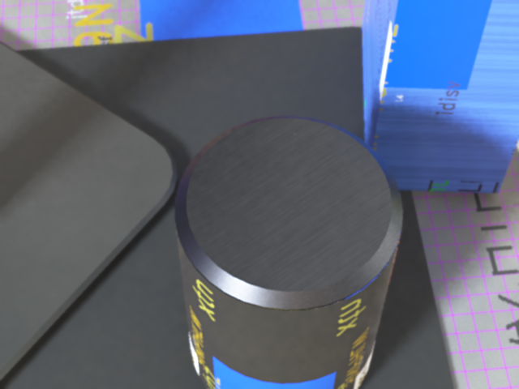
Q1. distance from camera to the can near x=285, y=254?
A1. 31.2 centimeters

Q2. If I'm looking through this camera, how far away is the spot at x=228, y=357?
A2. 35.1 centimeters

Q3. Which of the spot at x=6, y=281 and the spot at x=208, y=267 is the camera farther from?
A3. the spot at x=6, y=281

